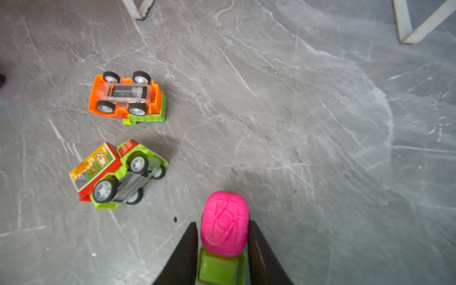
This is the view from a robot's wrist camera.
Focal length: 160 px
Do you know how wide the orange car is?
3.7 cm

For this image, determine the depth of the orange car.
12.0 cm

